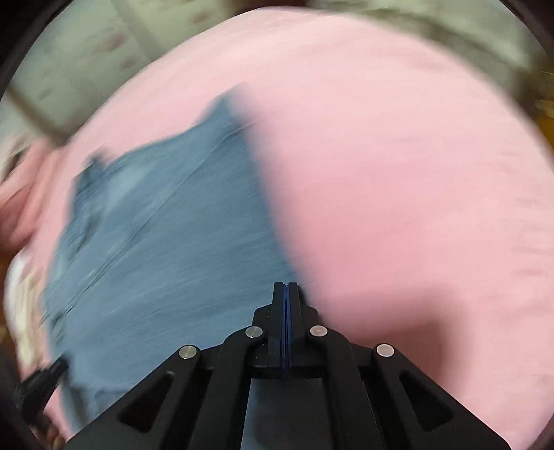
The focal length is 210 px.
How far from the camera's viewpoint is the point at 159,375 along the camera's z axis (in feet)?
0.151

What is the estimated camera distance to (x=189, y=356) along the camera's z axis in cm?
5.7

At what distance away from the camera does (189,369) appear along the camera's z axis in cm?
5.1

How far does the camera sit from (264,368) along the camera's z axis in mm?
58

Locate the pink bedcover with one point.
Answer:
(398, 190)

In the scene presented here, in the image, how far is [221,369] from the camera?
0.051 metres

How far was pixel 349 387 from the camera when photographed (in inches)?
1.65
